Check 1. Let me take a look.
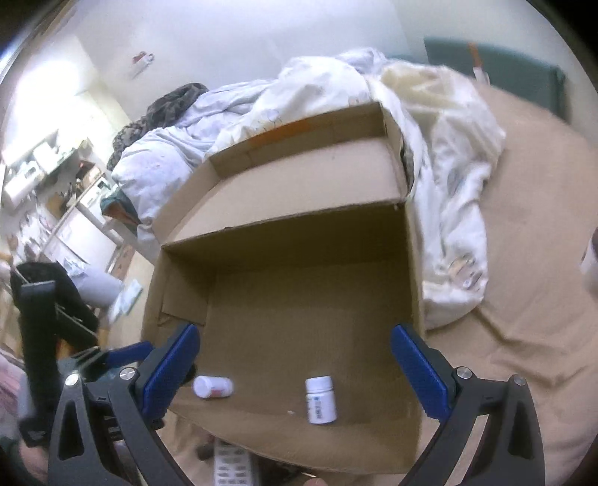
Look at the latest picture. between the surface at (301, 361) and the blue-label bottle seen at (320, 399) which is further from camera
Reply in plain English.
Probably the surface at (301, 361).
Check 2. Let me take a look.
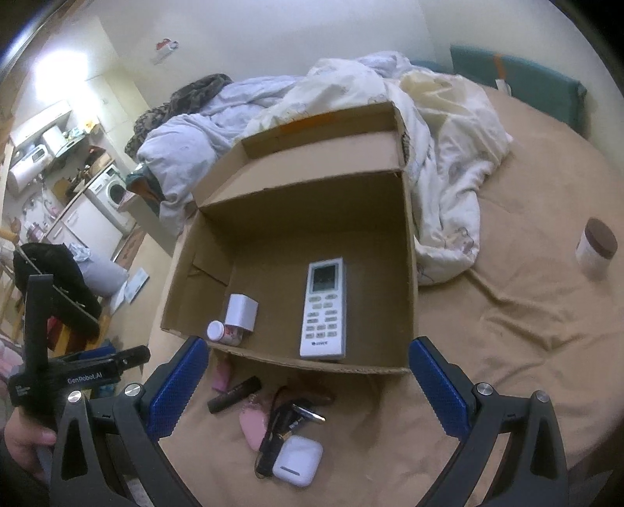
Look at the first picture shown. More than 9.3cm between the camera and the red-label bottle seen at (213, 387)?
Yes
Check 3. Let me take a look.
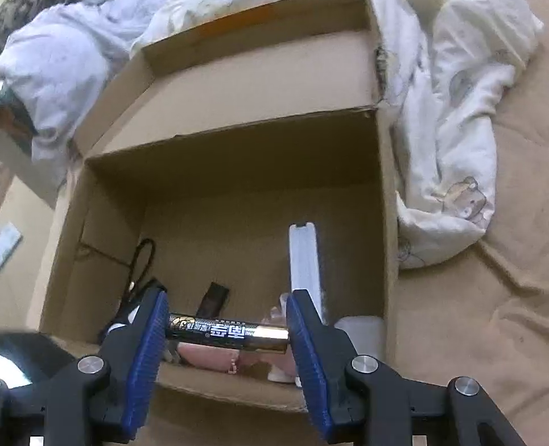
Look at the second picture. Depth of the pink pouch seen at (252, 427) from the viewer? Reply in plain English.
21.4cm or so.
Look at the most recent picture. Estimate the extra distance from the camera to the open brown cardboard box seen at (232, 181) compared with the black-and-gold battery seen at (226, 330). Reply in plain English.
Roughly 21.5cm.
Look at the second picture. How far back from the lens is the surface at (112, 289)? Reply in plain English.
Looks like 150.3cm.
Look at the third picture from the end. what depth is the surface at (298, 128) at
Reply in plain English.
Depth: 28.8cm.
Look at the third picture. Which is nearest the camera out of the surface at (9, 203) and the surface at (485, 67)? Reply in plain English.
the surface at (485, 67)
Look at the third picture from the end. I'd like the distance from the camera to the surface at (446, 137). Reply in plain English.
25.4cm.
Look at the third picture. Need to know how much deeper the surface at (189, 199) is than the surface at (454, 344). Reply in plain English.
14.1cm behind.
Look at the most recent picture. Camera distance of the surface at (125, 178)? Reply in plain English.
I'd say 33.8cm.
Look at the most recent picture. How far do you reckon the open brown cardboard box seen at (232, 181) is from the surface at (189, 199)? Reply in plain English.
Just about 7.0cm.
